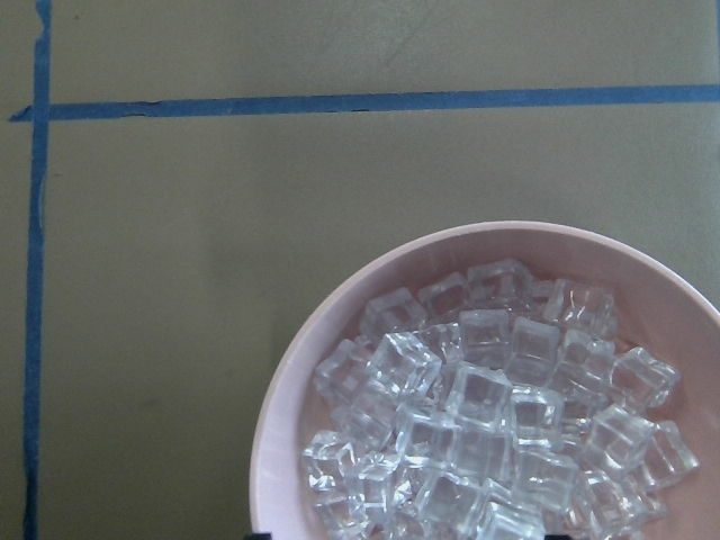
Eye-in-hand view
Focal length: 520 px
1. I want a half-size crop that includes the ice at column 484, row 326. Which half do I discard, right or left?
Left
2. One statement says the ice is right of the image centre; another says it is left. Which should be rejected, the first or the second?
The second
